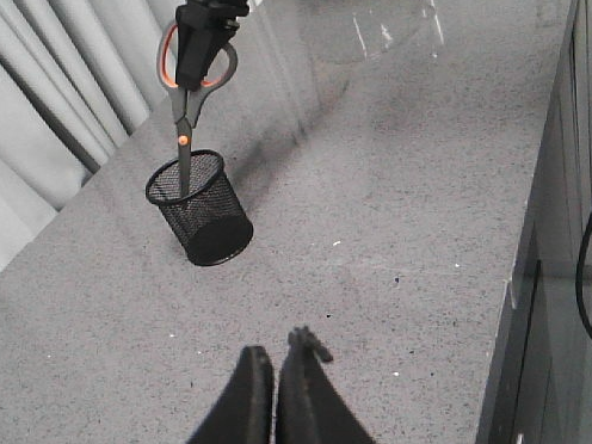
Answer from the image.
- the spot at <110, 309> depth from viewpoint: 63 cm
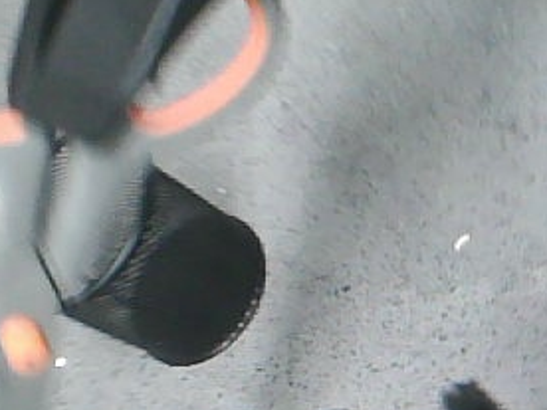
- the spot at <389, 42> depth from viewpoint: 51 cm
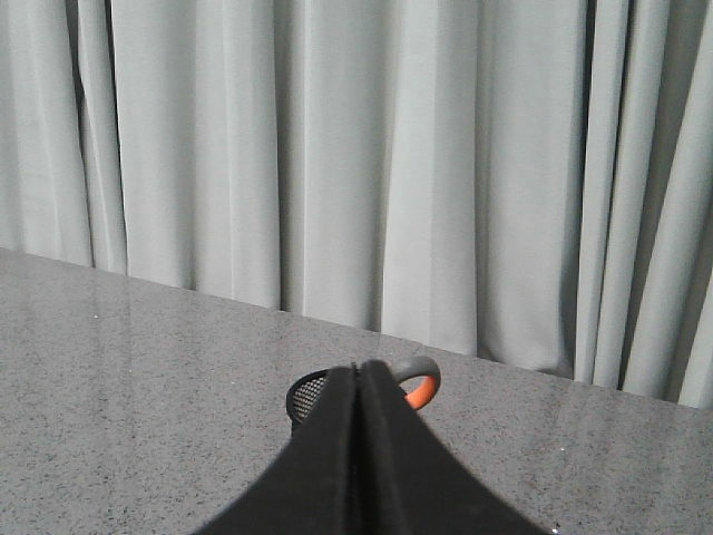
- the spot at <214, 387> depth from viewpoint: 57 cm
